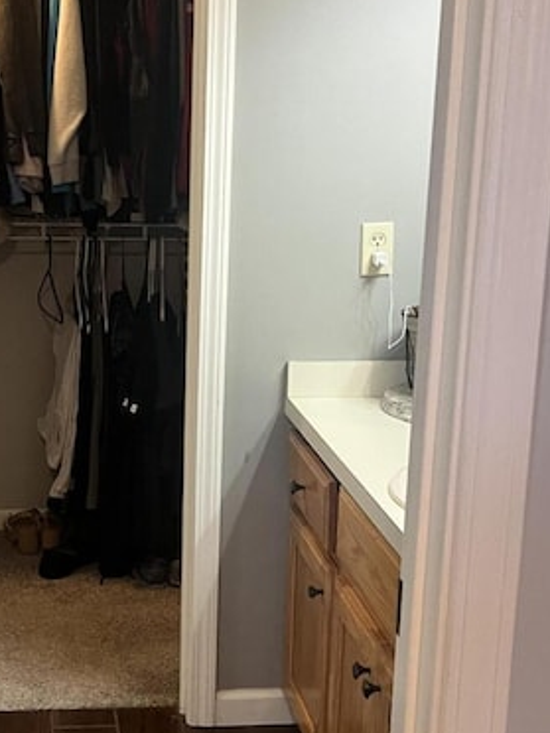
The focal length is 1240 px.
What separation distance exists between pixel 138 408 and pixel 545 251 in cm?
285

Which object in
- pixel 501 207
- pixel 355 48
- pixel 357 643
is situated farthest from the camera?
pixel 355 48

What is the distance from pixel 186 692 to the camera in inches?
119

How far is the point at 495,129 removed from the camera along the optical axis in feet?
3.70

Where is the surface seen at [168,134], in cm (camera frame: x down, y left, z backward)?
(-68, 31, -366)

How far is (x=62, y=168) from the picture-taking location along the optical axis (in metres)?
3.60

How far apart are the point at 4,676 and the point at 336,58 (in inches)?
70.0

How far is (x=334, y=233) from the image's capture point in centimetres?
287

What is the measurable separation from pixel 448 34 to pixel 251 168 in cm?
163

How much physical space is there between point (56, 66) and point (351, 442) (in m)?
1.59

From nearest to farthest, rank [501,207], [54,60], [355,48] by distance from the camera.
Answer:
[501,207]
[355,48]
[54,60]

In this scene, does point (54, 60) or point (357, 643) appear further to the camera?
point (54, 60)

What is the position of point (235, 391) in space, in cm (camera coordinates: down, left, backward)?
(6, 9, -289)

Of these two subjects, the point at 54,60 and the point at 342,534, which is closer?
the point at 342,534

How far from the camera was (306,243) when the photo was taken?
2.86 metres

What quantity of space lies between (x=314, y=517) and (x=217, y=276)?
579 mm

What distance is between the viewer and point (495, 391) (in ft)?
3.84

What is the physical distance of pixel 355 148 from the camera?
284 cm

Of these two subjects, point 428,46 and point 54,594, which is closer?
point 428,46

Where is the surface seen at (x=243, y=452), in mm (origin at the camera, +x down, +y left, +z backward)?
(202, 76, -2925)

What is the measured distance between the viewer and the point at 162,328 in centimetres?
394

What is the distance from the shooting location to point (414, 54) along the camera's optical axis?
9.29ft

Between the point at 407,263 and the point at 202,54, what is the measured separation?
666mm
